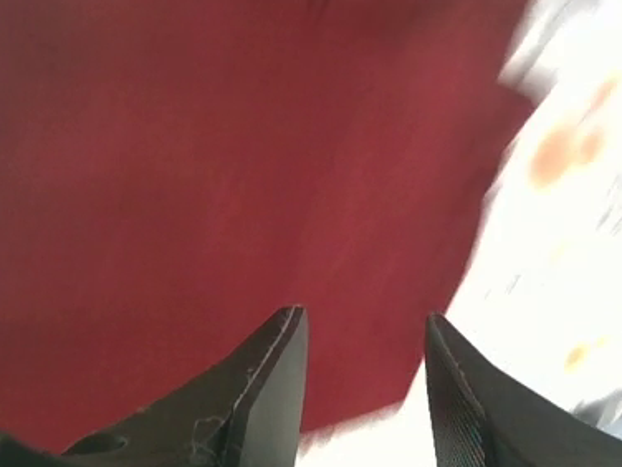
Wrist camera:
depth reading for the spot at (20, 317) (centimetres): 21.2
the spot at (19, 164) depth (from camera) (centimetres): 19.3
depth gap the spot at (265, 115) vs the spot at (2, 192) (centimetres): 3.4
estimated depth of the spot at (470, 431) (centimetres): 8.0
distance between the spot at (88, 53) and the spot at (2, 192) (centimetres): 4.8
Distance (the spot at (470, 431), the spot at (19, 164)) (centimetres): 15.9
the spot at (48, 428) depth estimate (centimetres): 23.4
